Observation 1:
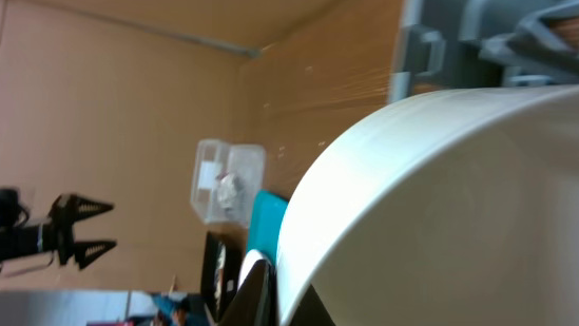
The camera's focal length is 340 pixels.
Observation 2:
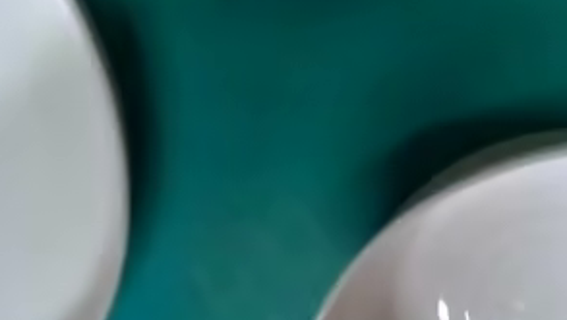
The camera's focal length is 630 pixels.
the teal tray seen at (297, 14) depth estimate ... 15.2 cm
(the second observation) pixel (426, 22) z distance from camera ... 14.7 cm
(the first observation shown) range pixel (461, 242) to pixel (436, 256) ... 1.3 cm
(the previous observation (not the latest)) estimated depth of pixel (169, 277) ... 112.3 cm
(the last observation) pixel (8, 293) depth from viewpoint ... 19.0 cm
